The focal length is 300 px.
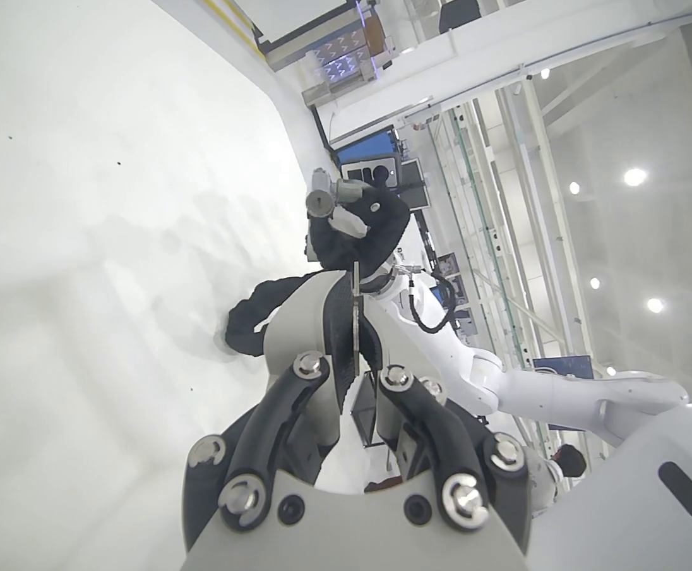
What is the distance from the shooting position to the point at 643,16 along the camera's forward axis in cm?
303.5

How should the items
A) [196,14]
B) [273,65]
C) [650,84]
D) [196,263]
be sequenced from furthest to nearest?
[650,84] → [273,65] → [196,14] → [196,263]

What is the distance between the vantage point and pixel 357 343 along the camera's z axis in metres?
0.122

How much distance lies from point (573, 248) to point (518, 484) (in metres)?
5.608

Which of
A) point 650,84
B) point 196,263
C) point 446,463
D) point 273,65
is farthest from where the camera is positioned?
point 650,84

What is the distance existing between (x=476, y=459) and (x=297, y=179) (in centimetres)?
71.4

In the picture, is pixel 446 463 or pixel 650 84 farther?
pixel 650 84

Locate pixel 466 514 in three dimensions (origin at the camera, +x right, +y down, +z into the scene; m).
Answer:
(0.023, 0.044, 0.054)

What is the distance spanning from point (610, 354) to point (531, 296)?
143.7 centimetres

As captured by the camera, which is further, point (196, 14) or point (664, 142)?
point (664, 142)

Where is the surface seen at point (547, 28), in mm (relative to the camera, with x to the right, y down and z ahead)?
(2391, -3072, 3366)

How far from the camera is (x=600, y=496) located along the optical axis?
1.011 feet

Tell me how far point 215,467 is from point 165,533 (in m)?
0.175

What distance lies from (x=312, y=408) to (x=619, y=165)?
213.93 inches

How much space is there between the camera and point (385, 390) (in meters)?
0.086

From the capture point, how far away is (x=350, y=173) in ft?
1.119

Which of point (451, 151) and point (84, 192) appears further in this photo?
point (451, 151)

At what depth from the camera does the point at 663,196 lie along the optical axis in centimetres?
343.9

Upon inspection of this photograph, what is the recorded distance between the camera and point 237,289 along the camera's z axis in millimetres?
351

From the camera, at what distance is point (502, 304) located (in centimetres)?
535.3

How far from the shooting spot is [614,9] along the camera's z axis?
10.218 feet

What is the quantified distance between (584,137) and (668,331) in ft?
9.453

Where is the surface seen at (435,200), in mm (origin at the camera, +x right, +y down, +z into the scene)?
(1612, -1515, 5378)
